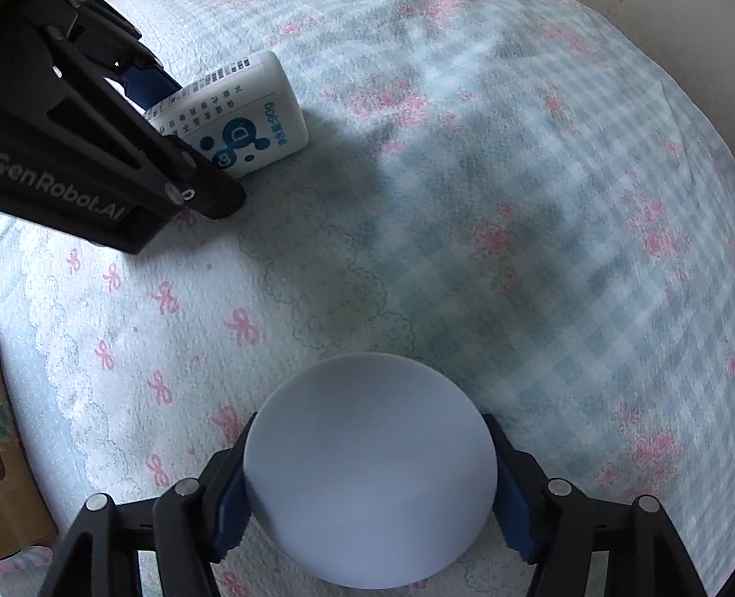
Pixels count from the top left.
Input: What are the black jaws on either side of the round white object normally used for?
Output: They are used to grip and hold objects.
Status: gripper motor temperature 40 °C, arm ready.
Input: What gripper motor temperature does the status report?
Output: 40 °C
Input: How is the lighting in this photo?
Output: The lighting is soft and rather dim, with shadows on the cloth.
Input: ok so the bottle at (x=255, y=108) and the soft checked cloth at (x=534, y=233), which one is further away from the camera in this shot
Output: the soft checked cloth
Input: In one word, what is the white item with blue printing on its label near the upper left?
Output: Bottle
